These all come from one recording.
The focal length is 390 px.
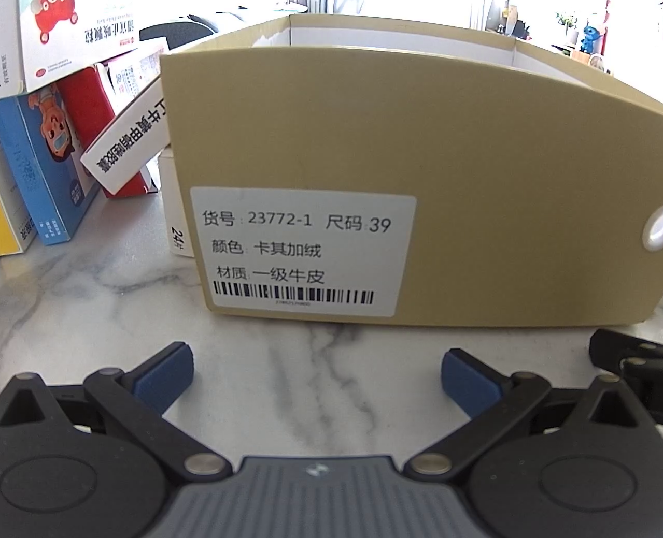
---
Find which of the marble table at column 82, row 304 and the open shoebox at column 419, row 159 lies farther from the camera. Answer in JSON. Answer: {"estimate": "marble table"}
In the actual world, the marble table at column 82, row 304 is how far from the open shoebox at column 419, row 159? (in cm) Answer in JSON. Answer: {"estimate_cm": 18.2}
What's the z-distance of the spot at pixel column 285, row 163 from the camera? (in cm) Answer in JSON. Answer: {"estimate_cm": 12.6}
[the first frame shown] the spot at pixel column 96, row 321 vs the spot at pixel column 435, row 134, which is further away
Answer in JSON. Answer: {"estimate": "spot at pixel column 96, row 321"}
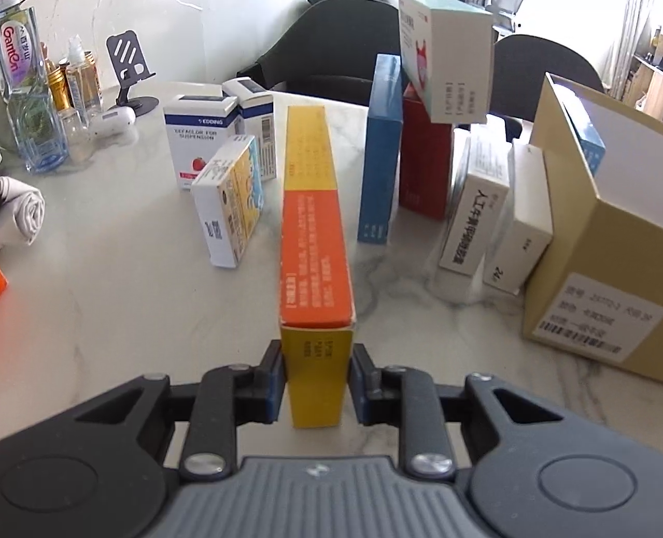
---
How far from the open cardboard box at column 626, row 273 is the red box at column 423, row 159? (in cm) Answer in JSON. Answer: {"estimate_cm": 17.7}
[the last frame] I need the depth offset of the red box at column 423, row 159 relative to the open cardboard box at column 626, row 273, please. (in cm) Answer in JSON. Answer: {"estimate_cm": 11.8}
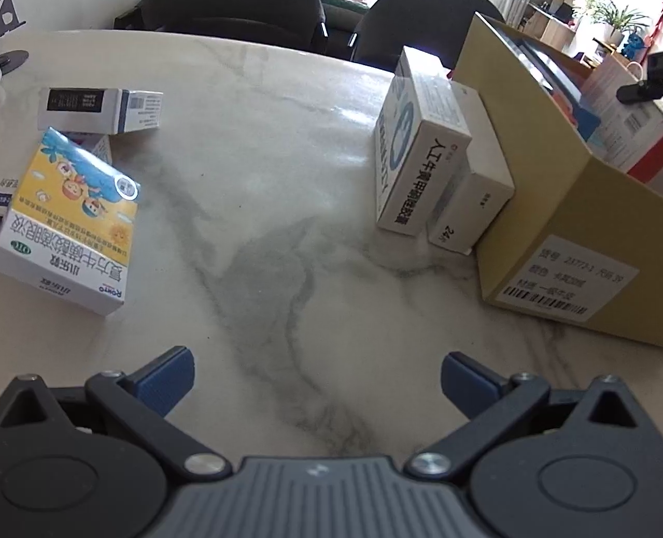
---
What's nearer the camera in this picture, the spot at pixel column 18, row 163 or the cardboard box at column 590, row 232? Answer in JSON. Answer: {"estimate": "cardboard box at column 590, row 232"}
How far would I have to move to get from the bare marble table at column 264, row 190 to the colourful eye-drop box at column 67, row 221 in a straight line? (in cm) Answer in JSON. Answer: {"estimate_cm": 13.2}
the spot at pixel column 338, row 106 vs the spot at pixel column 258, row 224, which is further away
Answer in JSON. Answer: {"estimate": "spot at pixel column 338, row 106"}
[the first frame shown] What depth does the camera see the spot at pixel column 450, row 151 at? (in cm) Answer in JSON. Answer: {"estimate_cm": 11.9}
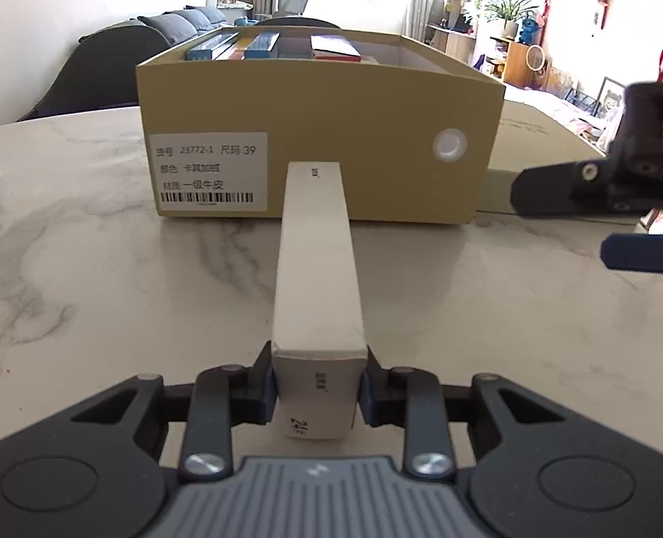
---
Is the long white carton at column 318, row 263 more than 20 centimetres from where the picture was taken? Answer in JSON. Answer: {"estimate": false}
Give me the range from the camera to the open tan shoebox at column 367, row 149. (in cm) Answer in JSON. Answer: {"estimate_cm": 24.9}
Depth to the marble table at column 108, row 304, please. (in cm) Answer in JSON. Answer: {"estimate_cm": 20.6}
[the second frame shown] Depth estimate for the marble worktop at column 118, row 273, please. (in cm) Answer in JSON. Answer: {"estimate_cm": 26.8}
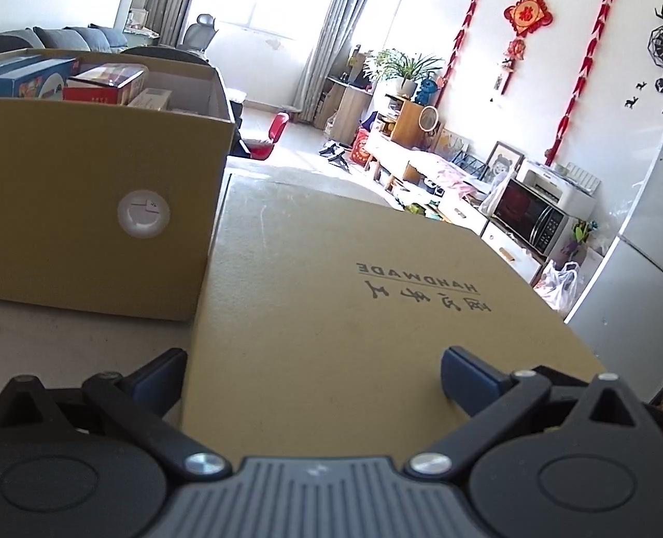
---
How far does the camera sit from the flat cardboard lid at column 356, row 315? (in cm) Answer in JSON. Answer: {"estimate_cm": 17.2}
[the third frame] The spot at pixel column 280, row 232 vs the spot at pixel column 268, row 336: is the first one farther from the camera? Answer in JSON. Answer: {"estimate": true}
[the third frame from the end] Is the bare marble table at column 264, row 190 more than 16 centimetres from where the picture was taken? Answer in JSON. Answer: {"estimate": true}
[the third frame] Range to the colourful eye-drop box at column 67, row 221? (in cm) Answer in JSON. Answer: {"estimate_cm": 14.7}
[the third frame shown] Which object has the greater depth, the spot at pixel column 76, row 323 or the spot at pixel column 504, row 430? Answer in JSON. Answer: {"estimate": "spot at pixel column 76, row 323"}
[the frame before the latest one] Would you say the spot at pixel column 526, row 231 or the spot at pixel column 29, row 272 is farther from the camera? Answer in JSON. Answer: {"estimate": "spot at pixel column 526, row 231"}
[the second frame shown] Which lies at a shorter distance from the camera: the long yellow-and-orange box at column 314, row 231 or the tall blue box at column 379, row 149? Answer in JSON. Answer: {"estimate": "long yellow-and-orange box"}
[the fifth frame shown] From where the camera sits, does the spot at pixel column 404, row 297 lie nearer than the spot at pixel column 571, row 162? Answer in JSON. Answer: {"estimate": true}
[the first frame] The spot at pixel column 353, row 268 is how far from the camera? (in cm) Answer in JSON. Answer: {"estimate_cm": 15.3}
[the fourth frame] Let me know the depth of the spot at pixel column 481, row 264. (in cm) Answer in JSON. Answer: {"estimate_cm": 27.3}
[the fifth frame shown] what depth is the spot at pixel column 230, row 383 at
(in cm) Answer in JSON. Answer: {"estimate_cm": 11.8}
